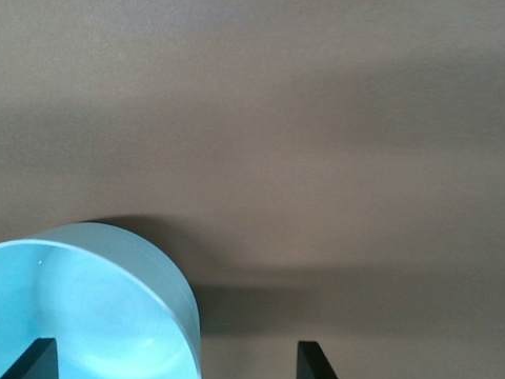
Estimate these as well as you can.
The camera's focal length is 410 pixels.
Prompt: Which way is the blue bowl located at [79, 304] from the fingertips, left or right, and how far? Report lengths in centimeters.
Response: 5.7 left

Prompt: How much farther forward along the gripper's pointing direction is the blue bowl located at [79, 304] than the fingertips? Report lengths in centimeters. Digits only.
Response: 5.4

